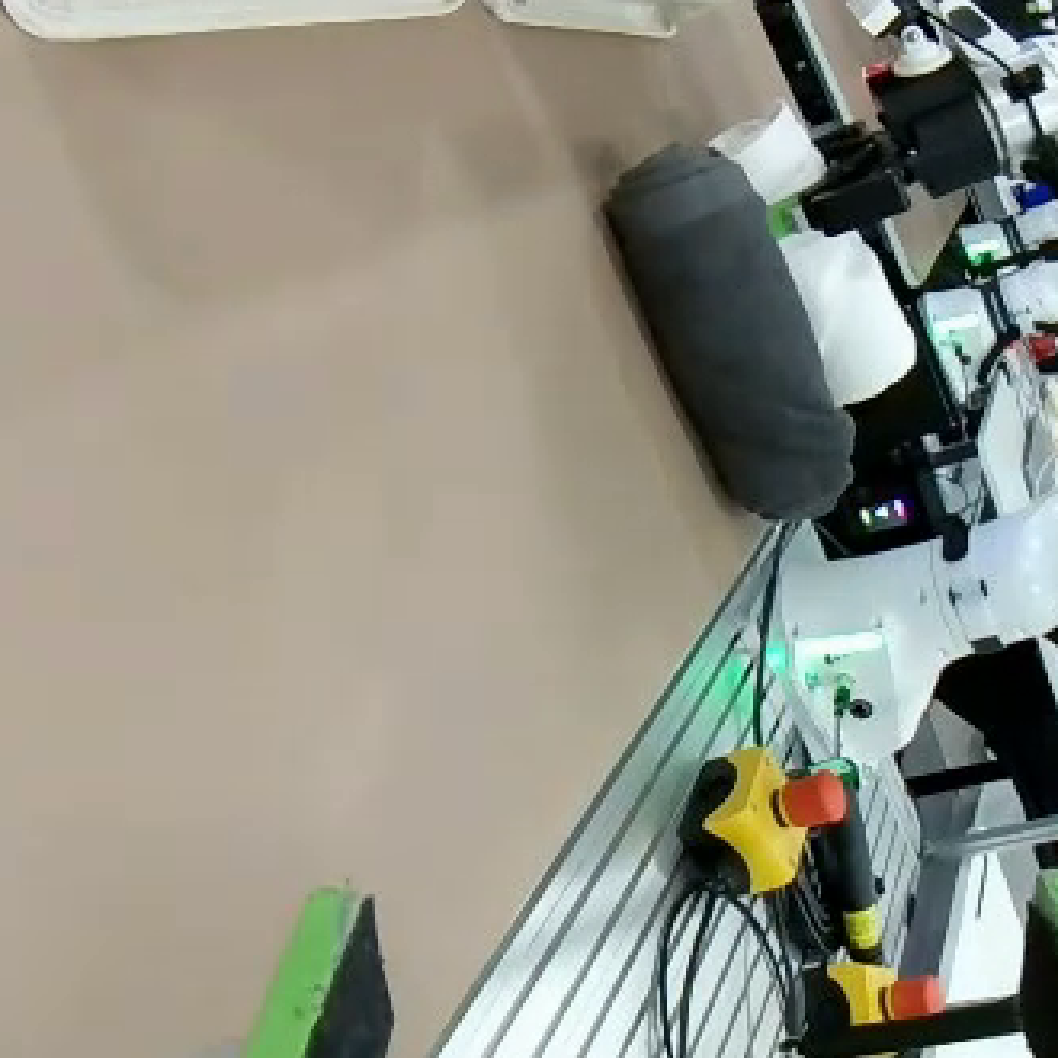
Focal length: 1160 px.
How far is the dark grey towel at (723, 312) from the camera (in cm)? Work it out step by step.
Real size ≈ 20.8 cm
Edges: (661, 156), (806, 516)
Size in pixels = sqrt((806 - 661)^2 + (516 - 156)^2) = 388 px
Depth = focal length * real size / size in pixels = 1160 * 20.8 / 388 = 62.2 cm
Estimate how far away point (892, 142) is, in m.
0.699
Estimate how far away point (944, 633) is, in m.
1.008
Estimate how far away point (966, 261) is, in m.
2.395
